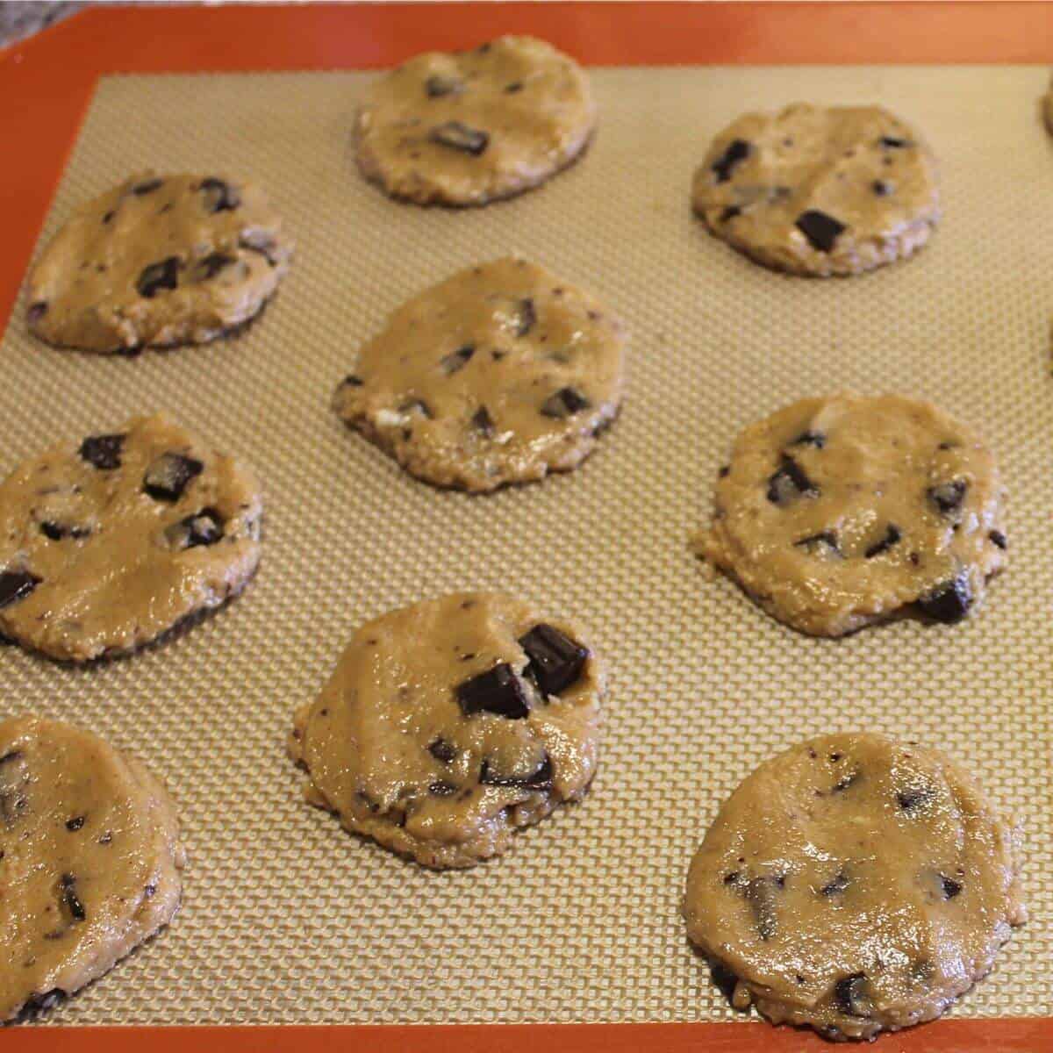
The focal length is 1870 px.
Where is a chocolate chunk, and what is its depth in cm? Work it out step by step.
Position in the image: (553, 658)
Edge pixels: (533, 627), (569, 684)
Size in pixels = √((569 - 533)² + (684 - 627)²) = 67 px
Real size ≈ 1.4 cm
Distance = focal length × real size / size in pixels = 1870 × 1.4 / 67 = 39.1 cm
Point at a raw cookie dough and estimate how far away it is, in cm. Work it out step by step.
Position in the image: (855, 885)
Edge pixels: (684, 914), (1016, 860)
Size in pixels = √((1016 - 684)² + (914 - 860)²) = 336 px
Real size ≈ 6.5 cm
Distance = focal length × real size / size in pixels = 1870 × 6.5 / 336 = 36.2 cm
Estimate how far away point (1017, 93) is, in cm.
50.7
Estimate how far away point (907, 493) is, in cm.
41.5
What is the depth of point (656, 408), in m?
0.45
